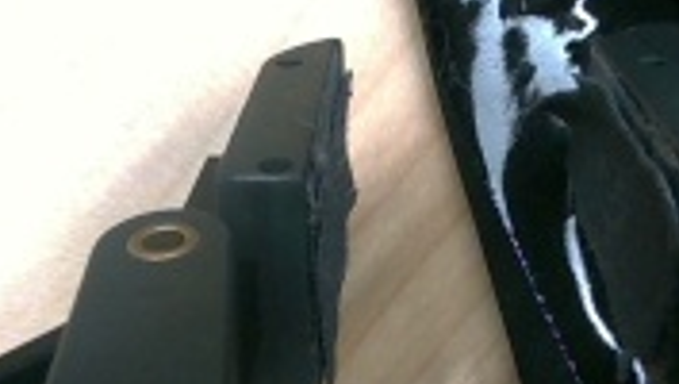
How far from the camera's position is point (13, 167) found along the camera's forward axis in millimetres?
115

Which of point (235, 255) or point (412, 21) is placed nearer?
point (235, 255)

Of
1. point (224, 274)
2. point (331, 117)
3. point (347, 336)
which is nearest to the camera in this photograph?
point (224, 274)

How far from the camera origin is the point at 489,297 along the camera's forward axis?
0.12 metres

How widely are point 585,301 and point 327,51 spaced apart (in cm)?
4.4

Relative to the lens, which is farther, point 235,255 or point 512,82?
point 512,82

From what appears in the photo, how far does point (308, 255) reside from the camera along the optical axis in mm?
78

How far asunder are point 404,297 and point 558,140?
1.17 inches

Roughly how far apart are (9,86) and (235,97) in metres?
0.03

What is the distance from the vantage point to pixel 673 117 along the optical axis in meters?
0.08

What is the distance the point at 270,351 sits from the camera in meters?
0.08

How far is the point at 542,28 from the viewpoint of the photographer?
11.2cm

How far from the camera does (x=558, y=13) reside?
113mm

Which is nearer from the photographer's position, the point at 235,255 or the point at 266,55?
the point at 235,255

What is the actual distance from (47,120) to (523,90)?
0.07 meters

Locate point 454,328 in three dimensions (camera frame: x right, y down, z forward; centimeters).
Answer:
(1.6, 1.8, 11.4)

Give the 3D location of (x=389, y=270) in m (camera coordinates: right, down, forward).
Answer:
(0.007, 0.011, 0.115)

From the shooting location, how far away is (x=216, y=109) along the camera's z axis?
0.391 ft

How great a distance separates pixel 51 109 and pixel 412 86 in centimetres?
5.1

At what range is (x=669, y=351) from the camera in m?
0.08

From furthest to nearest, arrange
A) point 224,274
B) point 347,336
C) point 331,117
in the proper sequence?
point 347,336 > point 331,117 > point 224,274

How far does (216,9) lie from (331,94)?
0.04 m

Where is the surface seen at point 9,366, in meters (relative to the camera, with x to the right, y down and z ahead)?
(-0.027, 0.014, 0.072)
